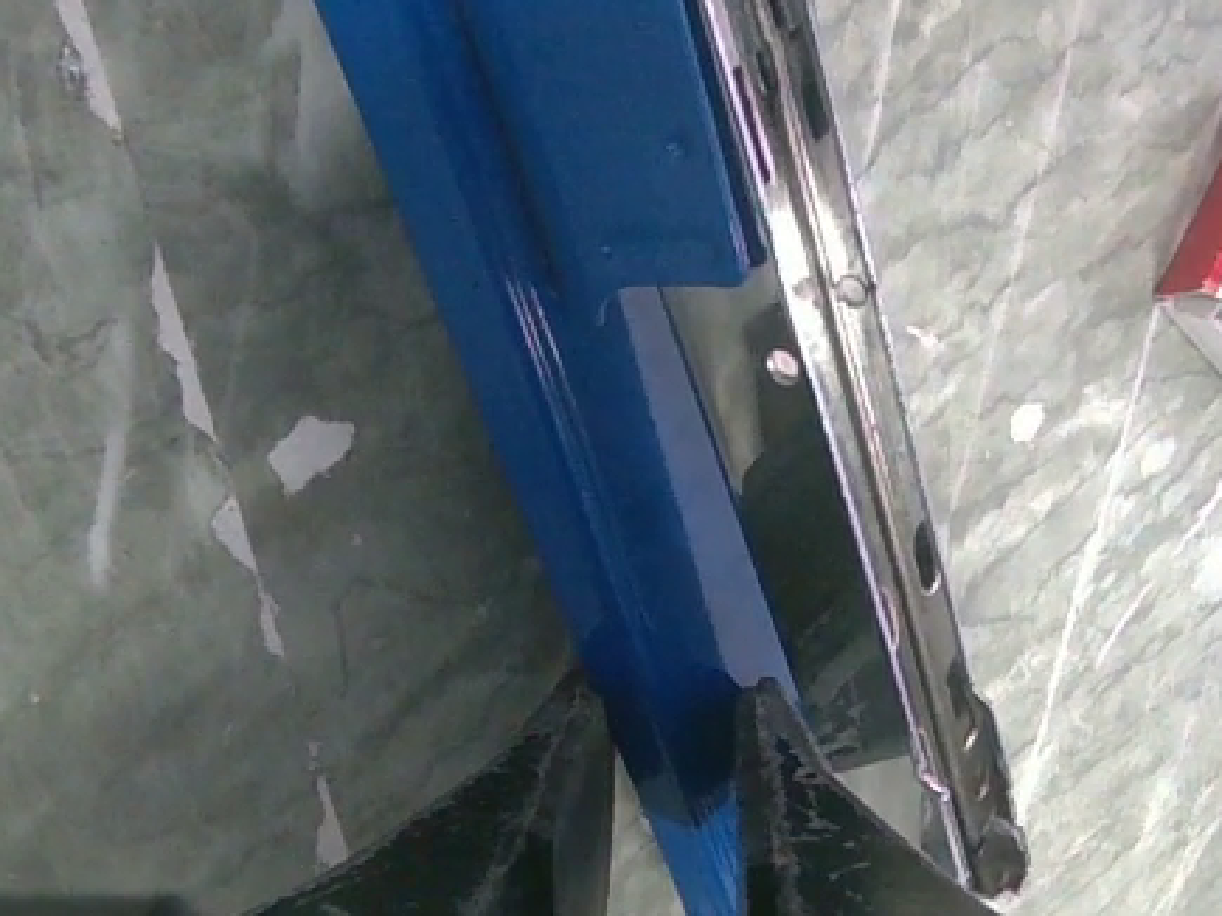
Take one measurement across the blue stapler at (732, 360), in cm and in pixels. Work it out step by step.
Real span ≈ 4.1 cm
Edges: (487, 421), (882, 323)
Span in the image = √((882 − 487)² + (421 − 323)²) = 407 px
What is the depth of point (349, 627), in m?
0.129
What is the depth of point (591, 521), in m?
0.122
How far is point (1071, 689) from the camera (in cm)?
22.2
